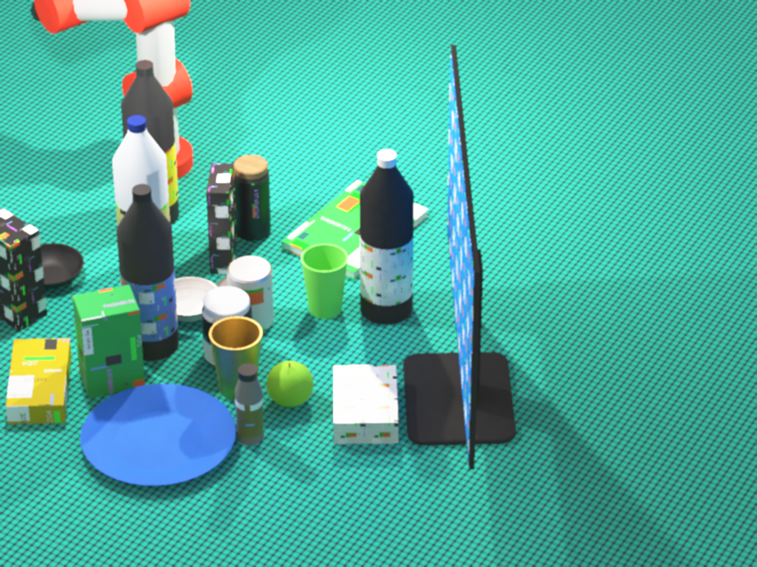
What's the distance between pixel (378, 228) and the bottle at (249, 406), in m?
Around 0.38 metres.
What's the distance between pixel (609, 467) and the box at (221, 217), in m?
Around 0.80 metres.
What's the distance between pixel (165, 390) and pixel (396, 403), in m?
Around 0.37 metres.
What's the distance between pixel (627, 334) and pixel (244, 316), in m?
Around 0.64 metres.
Tell me the distance from the viewpoint to the box at (221, 217). Report lengths in m.
It's about 4.32 metres away.
Looking at this photo, what's the depth of pixel (627, 334), in m?
Roughly 4.27 metres.
Say whether pixel (396, 403) sits closer to the lens than pixel (206, 94) does.
Yep.
Give me the range from the camera to the bottle at (249, 406). Report lengths in m.
About 4.00 metres from the camera.
